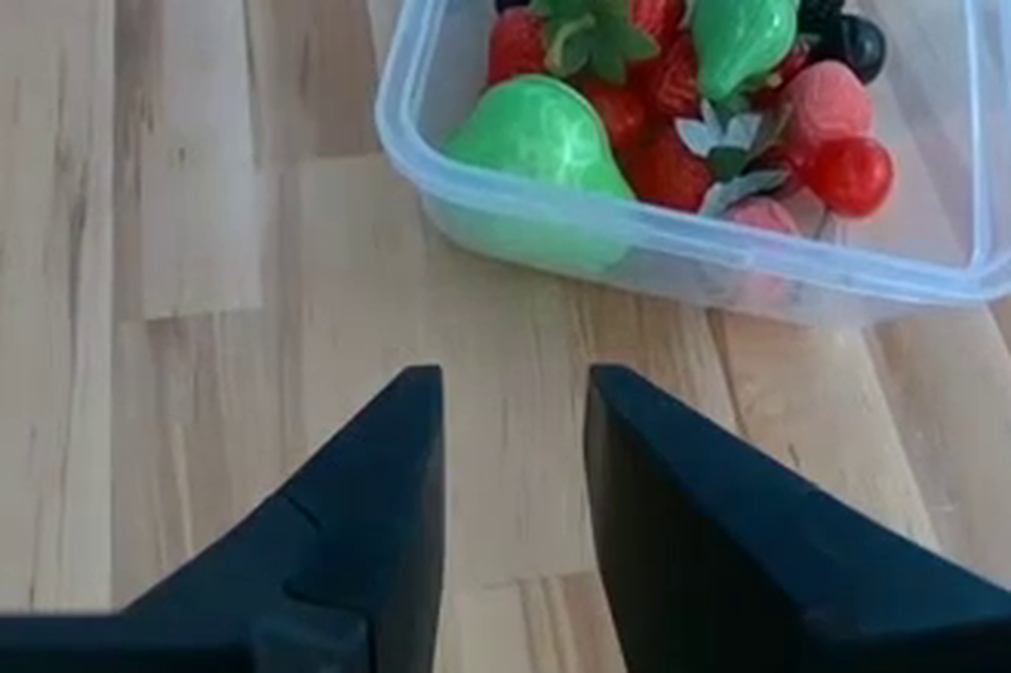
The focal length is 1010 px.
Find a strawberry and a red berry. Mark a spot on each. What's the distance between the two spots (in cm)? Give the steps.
Strawberry: at (520, 29), depth ≈ 31.8 cm
Red berry: at (849, 167), depth ≈ 30.4 cm
Gap across the image ≈ 10.8 cm
Depth gap = 31.8 - 30.4 = 1.4 cm
Distance = √(gap across the image² + depth gap²) = √(10.8² + 1.4²) = 10.9 cm
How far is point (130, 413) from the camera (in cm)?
27.3
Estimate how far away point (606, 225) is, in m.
0.255
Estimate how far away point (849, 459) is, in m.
0.282
